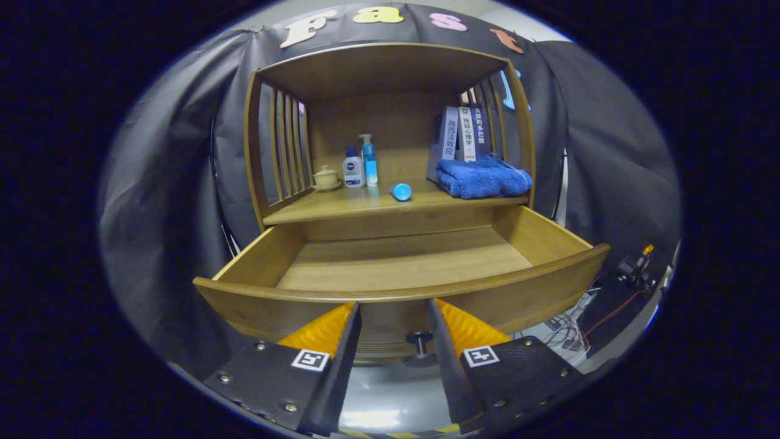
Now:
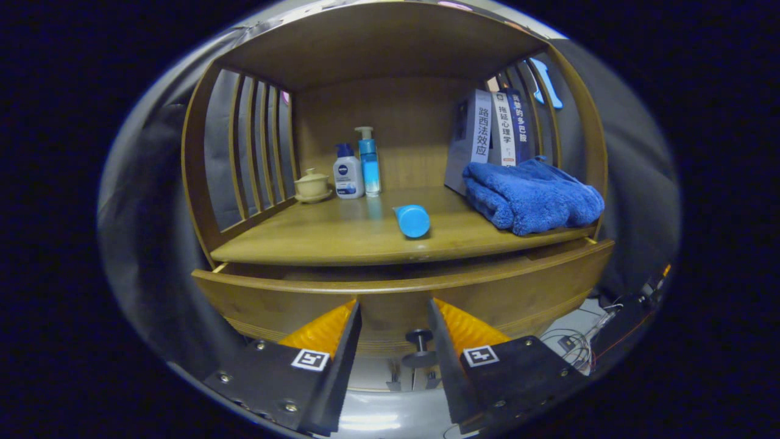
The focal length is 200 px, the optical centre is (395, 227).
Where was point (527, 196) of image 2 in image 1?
[467, 176]
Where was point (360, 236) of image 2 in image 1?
[371, 202]
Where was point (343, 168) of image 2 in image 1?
[351, 165]
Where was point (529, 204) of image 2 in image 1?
[468, 180]
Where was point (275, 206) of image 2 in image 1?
[299, 193]
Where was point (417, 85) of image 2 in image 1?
[405, 100]
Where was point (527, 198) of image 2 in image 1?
[467, 177]
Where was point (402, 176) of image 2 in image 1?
[394, 171]
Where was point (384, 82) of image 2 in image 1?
[379, 98]
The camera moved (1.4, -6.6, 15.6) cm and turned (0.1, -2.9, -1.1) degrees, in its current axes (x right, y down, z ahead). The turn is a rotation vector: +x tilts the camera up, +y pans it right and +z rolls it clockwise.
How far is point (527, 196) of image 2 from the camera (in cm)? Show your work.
Same point in image 1: (467, 176)
Lens distortion: too large to triangulate
Depth ≈ 17.1 cm
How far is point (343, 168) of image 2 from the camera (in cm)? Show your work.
Same point in image 1: (351, 165)
Lens distortion: too large to triangulate
Depth ≈ 40.7 cm
